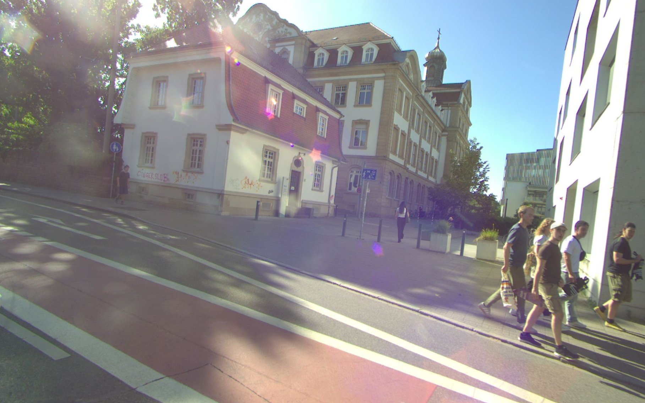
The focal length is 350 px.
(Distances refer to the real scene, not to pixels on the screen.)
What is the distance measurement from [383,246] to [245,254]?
5492 millimetres

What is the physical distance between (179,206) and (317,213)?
9468 mm

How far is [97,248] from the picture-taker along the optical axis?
759 centimetres

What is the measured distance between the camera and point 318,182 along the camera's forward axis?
25168 millimetres

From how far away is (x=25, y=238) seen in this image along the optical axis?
7524 mm

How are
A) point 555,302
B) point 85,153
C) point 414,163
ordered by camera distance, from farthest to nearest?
1. point 414,163
2. point 85,153
3. point 555,302

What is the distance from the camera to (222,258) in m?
8.44

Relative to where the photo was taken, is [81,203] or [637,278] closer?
[637,278]

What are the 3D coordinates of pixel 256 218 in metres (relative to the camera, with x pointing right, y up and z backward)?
(-3.43, -0.87, -18.36)

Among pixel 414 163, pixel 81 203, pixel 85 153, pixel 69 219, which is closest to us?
pixel 69 219

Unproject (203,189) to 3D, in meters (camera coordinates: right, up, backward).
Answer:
(-5.97, 0.57, -17.81)

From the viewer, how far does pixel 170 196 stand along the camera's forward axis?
1900cm

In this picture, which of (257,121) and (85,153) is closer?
(257,121)

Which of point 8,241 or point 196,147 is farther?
point 196,147

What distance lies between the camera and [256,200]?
1908 centimetres

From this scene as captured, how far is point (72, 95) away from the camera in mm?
29055

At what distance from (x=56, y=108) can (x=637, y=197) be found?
35.5m

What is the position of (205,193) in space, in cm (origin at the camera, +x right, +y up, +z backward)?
(-584, 38, -1771)

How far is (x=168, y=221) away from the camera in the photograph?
1416 centimetres

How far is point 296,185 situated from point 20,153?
20.7 metres

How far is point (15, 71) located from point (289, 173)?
73.7ft

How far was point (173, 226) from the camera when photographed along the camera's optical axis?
1287 cm

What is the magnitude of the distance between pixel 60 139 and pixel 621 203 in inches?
1106
